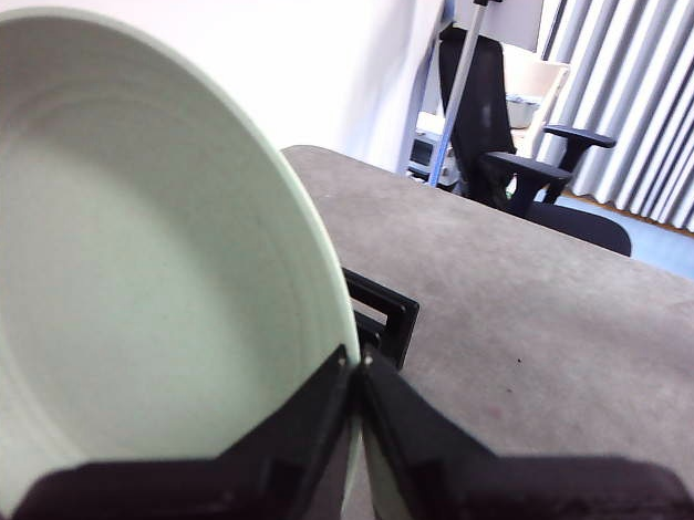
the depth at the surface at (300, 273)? 14.1 cm.
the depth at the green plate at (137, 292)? 17.2 cm.
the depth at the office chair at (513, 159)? 138.6 cm.
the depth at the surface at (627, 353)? 57.9 cm.
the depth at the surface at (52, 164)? 16.7 cm.
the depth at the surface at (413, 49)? 135.1 cm.
